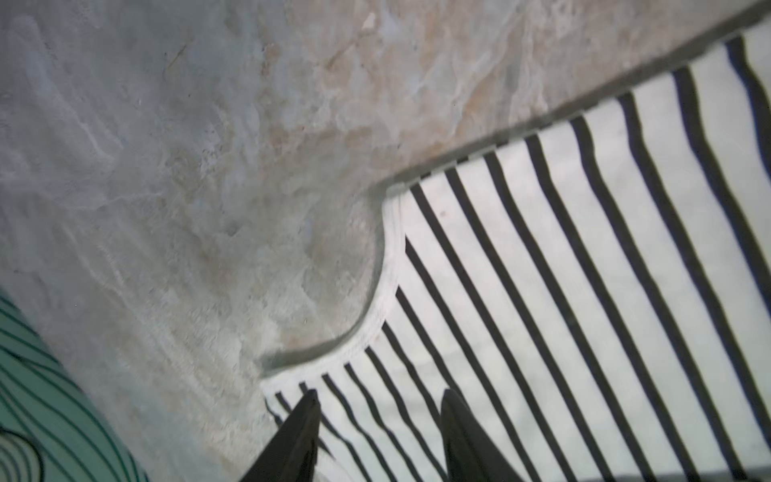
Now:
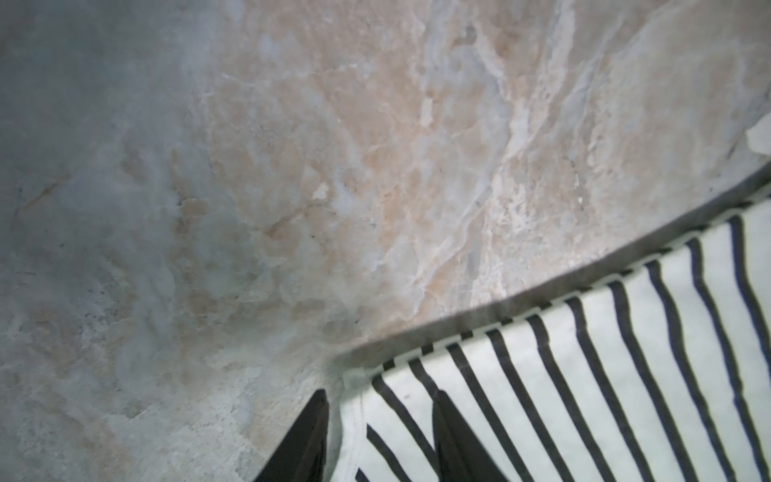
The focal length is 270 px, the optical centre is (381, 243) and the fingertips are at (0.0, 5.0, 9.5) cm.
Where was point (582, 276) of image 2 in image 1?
[640, 78]
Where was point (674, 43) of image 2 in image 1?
out of view
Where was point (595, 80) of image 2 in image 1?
out of view
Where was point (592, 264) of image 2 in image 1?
[653, 63]
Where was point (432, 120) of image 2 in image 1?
out of view
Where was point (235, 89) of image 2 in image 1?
out of view
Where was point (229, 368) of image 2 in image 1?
[297, 194]
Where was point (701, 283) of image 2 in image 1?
out of view
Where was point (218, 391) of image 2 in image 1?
[289, 214]
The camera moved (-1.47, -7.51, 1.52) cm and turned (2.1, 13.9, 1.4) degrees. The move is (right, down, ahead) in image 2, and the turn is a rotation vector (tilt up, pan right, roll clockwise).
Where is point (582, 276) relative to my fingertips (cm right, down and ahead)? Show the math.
Match in image 1: (640, 78)
Lens distortion: small
Without the rotation = (640, 78) rotated by (-2.1, -13.9, -1.4) degrees = (530, 113)
Shift in y = 113 - 276 = -163 px
Pixels from centre = 113 - 243 = -130 px
Depth = (focal length * move down - pixels from centre * move ahead) / shift = (270 * (-7.51) - (-130) * 1.52) / (-163) = (-2027.7 - (-197.6)) / (-163) = -1830.1 / (-163) = 11.2 cm
Right of the camera = (x - centre x) * depth / focal length = (582 - 381) * 11.2 / 270 = 8.3 cm
Down from the camera = (y - centre y) * depth / focal length = (276 - 243) * 11.2 / 270 = 1.4 cm
From the fingertips = (right, down, depth) - fingertips = (8.3, 1.4, 11.2) - (0.0, 5.0, 9.5) = (8.3, -3.6, 1.7) cm
Would closing now pinch that exact spot? no
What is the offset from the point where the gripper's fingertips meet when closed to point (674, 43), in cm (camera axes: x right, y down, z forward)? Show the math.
Match in image 1: out of view, so can't triangulate
Estimated depth ≈ 10.5 cm
Right of the camera ≈ 11.4 cm
Down from the camera ≈ -7.3 cm
From the fingertips = (right, down, depth) - fingertips = (11.4, -7.3, 10.5) - (0.0, 5.0, 9.5) = (11.4, -12.3, 1.0) cm
Would closing now pinch that exact spot? no
